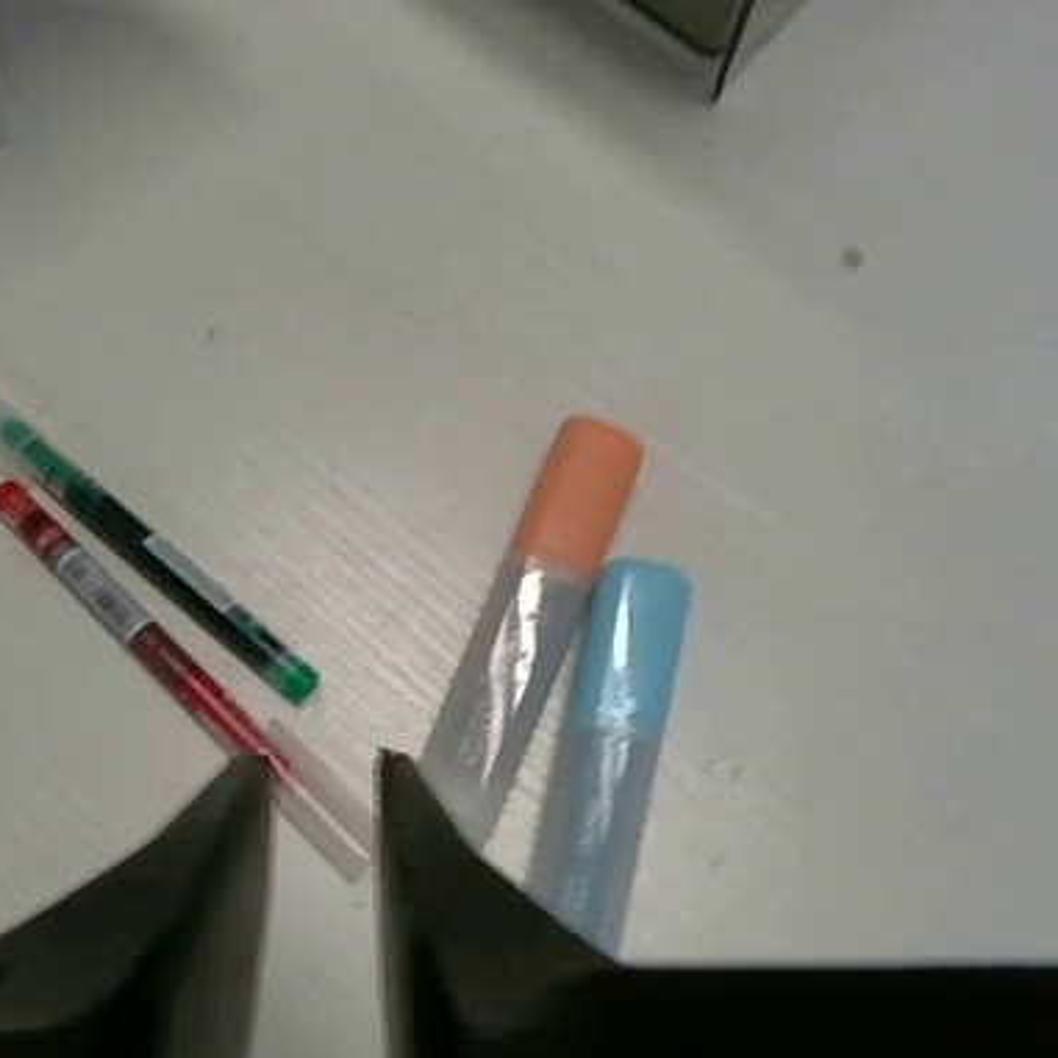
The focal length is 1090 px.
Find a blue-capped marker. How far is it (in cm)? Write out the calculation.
Location: (595, 817)
Edges: (561, 741), (656, 761)
Apparent span = √((656 − 561)² + (761 − 741)²) = 97 px
Real span ≈ 2.3 cm
Depth = focal length × real span ÷ apparent span = 1090 × 2.3 ÷ 97 = 25.8 cm
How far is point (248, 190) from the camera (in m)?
0.323
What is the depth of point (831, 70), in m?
0.331
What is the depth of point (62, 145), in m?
0.328
